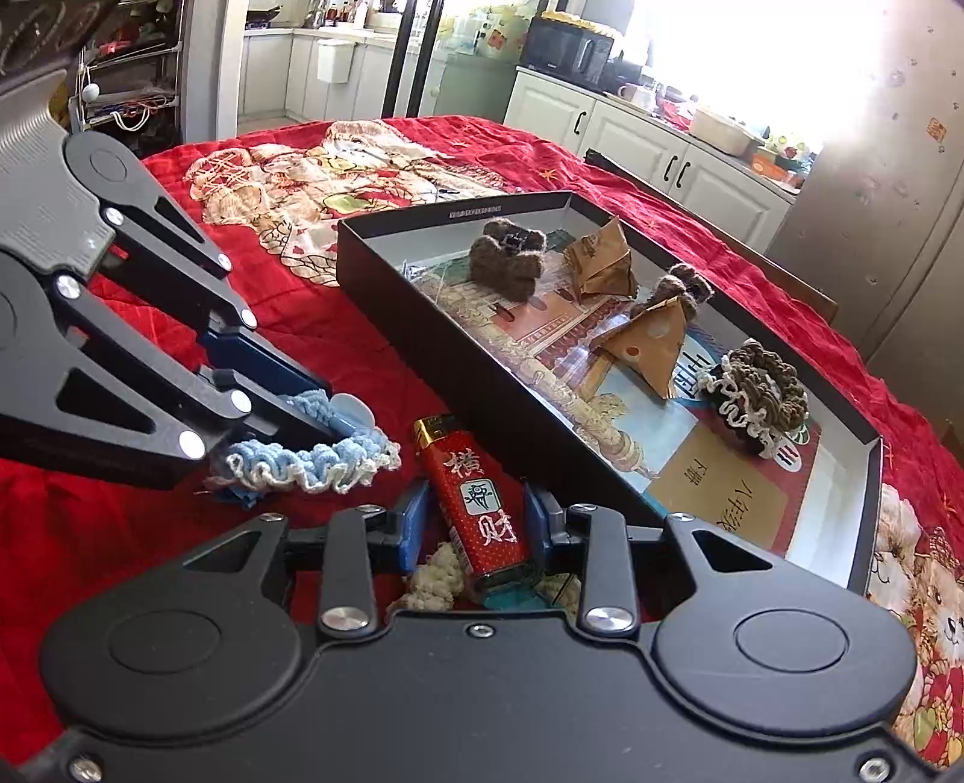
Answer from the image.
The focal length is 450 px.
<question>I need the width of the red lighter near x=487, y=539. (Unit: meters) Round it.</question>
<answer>0.02 meters</answer>
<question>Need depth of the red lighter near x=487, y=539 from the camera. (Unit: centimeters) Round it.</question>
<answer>13 centimeters</answer>
